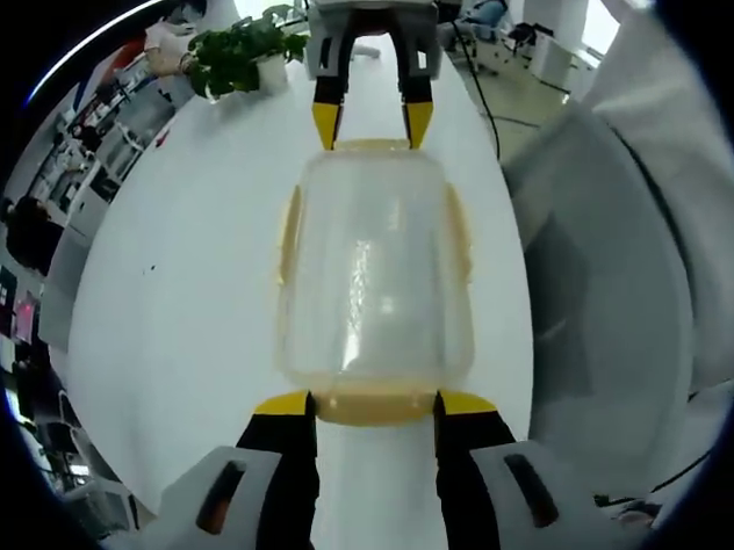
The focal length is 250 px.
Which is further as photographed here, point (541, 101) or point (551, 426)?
point (541, 101)

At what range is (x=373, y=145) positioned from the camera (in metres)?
0.19

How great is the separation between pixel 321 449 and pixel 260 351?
128 mm

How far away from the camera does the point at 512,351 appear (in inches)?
8.73

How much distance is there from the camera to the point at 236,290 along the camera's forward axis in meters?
0.29

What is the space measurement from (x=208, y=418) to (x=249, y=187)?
0.35 m

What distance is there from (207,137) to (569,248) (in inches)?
31.14

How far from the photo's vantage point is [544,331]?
239mm

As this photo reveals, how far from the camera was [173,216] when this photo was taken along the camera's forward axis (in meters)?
0.37

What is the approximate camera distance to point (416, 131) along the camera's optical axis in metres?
0.17

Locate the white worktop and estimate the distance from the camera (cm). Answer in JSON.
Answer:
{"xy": [204, 299], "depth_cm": 28.7}

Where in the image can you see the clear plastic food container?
(375,272)

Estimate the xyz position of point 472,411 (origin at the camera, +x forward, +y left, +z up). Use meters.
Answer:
(0.078, -0.040, -0.052)

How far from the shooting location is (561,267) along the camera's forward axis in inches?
9.41

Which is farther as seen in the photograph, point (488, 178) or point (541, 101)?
point (541, 101)

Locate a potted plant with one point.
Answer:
(242, 53)

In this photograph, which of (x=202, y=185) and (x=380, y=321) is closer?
(x=380, y=321)

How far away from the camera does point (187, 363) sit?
0.834ft

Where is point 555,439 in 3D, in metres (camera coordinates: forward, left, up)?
(0.158, -0.200, -0.175)

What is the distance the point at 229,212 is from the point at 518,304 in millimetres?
425
